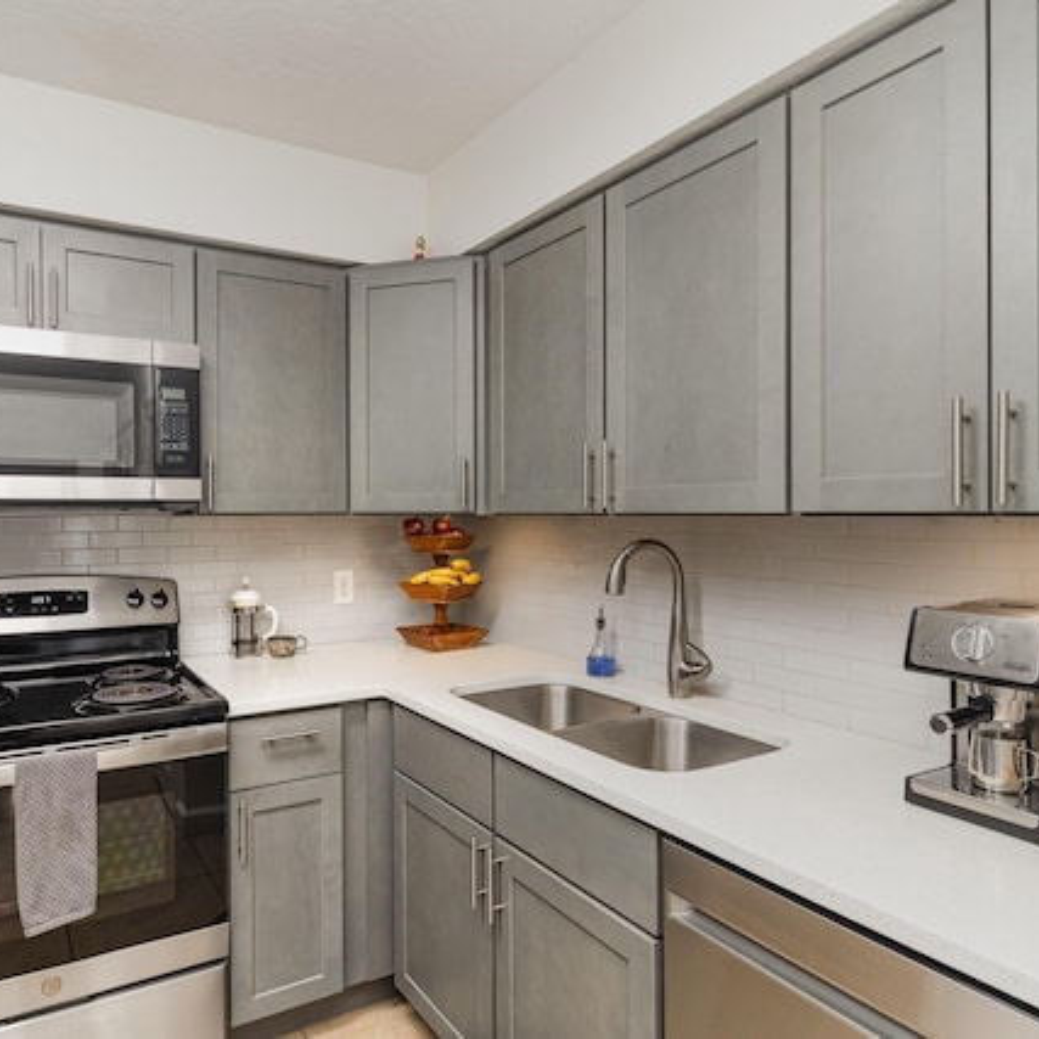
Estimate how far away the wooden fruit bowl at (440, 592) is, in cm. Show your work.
Opposite edges: (401, 587), (477, 590)
Real size ~ 26.7 cm
Size in the image = sqrt((477 - 401)**2 + (590 - 587)**2) = 76 px
Focal length ~ 770 px
Distance from the camera = focal length * real size / size in the image = 770 * 26.7 / 76 = 270.5 cm
